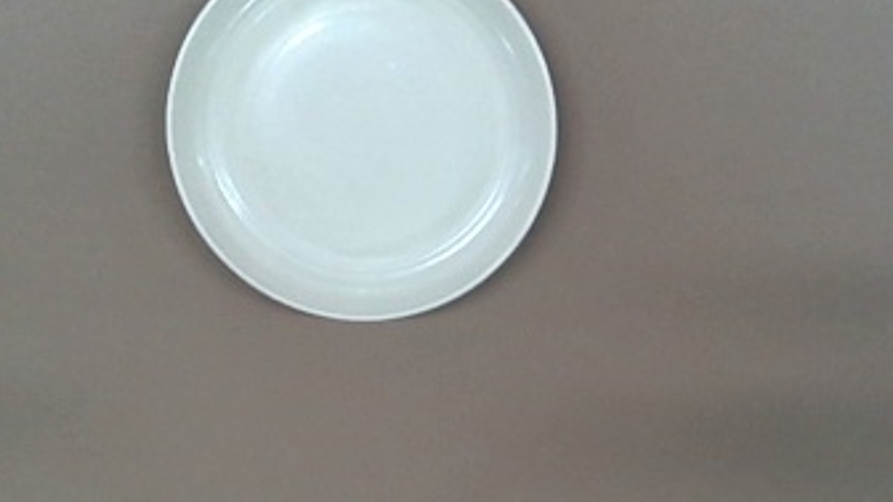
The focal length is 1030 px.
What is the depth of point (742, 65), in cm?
54.0
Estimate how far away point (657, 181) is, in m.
0.55
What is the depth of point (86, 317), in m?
0.57
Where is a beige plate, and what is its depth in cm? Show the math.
Position in the image: (360, 126)
Endpoints: (166, 126), (556, 126)
Size in the image = 556 - 166 = 390 px
True size ≈ 19.9 cm
Distance from the camera = focal length × true size / size in the image = 1030 × 19.9 / 390 = 52.6 cm
